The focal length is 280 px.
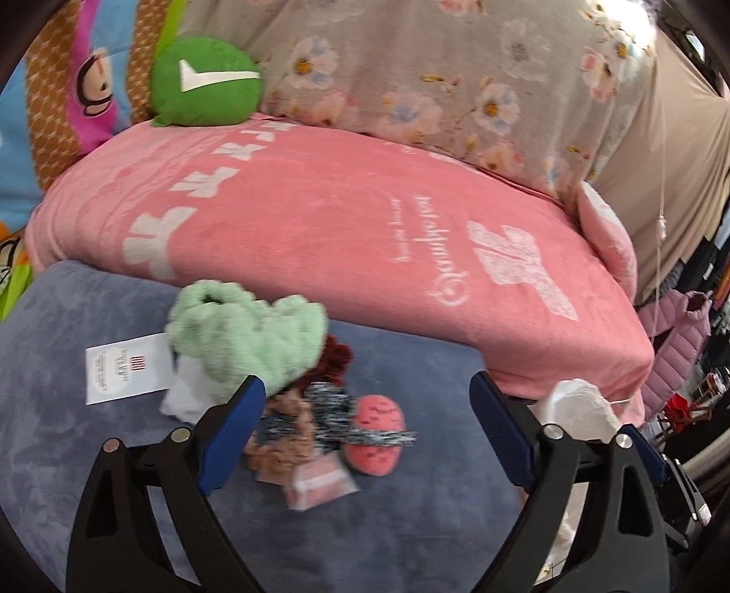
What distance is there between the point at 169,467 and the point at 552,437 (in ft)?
0.37

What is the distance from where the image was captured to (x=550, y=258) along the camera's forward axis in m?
0.54

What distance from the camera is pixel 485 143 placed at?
765mm

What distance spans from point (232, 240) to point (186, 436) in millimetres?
279

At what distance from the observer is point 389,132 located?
77.4 centimetres

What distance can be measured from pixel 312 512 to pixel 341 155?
0.63 metres

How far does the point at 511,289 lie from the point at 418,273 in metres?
0.16

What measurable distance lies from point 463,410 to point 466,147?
83.1 cm

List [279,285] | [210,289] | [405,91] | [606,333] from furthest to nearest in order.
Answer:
1. [405,91]
2. [606,333]
3. [279,285]
4. [210,289]

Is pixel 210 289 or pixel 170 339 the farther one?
pixel 210 289

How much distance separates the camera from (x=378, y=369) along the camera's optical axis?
0.986 ft

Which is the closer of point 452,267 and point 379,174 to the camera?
point 452,267

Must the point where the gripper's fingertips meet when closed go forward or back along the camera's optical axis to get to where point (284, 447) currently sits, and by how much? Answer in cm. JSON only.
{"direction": "forward", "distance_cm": 5.7}

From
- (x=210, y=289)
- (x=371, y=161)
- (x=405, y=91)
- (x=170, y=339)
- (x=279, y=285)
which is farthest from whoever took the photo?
(x=405, y=91)

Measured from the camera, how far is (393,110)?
715 mm

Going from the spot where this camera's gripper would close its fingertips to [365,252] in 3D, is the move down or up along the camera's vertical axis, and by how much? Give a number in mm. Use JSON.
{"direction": "up", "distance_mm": 89}

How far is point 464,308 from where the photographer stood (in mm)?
337

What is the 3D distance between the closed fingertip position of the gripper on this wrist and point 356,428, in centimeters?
10.3

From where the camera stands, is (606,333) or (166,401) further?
(606,333)

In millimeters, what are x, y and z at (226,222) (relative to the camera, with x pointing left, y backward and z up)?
(175, -314, 93)

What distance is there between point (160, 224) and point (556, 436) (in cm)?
41.4

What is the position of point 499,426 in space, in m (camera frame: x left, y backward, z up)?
(-0.047, -0.083, -0.046)

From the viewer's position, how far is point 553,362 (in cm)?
40.7

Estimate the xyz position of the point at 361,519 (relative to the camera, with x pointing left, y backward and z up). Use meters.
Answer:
(0.004, -0.182, -0.188)

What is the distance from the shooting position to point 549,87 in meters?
0.56

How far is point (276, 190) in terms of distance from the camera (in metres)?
0.40

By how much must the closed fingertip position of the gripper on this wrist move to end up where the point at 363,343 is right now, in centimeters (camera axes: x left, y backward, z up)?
(0.2, -19.1, -1.9)
